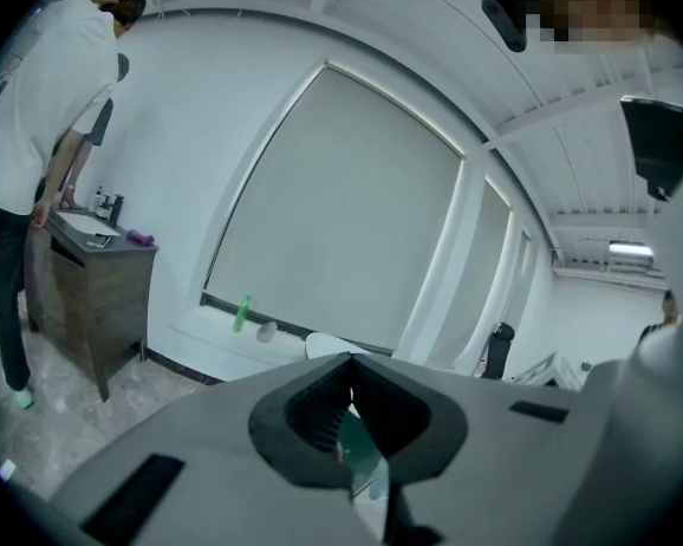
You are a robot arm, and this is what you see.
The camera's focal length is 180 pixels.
Report the depth value at point (300, 314). (Unit: metres) 1.25 m.
Is there a green bottle in this image? True or false? True.
If I'm looking through this camera, how far away is point (503, 234) (metres)? 1.70 m.
